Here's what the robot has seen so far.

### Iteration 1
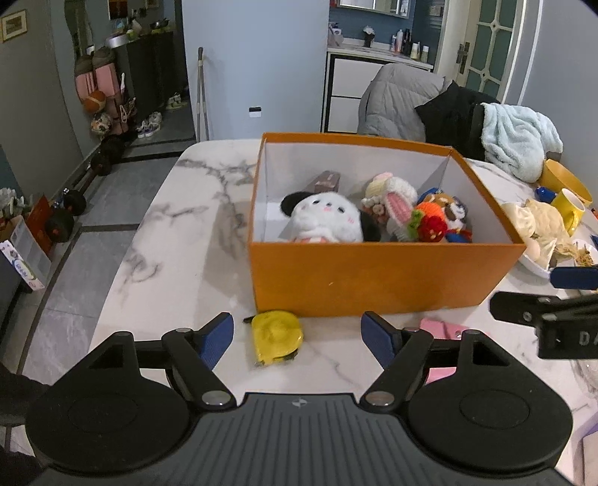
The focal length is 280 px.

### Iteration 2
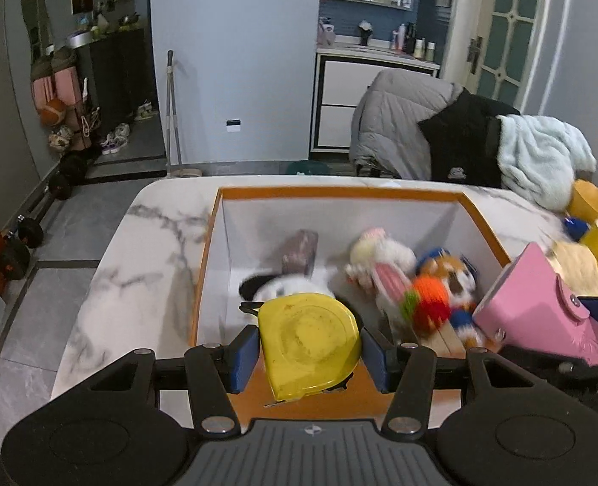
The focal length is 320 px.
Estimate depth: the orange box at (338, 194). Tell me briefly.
Roughly 32.6 cm from the viewpoint.
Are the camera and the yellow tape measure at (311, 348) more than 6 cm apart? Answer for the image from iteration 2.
yep
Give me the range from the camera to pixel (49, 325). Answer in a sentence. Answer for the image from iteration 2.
It's roughly 99.3 cm from the lens.
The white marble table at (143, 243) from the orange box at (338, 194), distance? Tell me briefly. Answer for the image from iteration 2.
Around 27.2 cm, point to point.
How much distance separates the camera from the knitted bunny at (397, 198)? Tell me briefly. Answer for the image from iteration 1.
31.4 cm.
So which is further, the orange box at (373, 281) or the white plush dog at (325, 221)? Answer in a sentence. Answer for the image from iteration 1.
The more distant is the white plush dog.
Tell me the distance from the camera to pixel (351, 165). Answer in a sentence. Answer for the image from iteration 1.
Its depth is about 36.7 cm.
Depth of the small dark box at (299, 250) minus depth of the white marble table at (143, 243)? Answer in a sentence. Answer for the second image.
That's about -6.0 cm.
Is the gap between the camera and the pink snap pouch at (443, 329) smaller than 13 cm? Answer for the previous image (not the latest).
nope
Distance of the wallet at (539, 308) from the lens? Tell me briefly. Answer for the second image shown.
Close to 13.7 cm.
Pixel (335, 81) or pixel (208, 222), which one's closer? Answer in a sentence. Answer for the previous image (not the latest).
It's pixel (208, 222).
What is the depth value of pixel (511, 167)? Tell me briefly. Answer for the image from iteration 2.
Estimated at 58.1 cm.
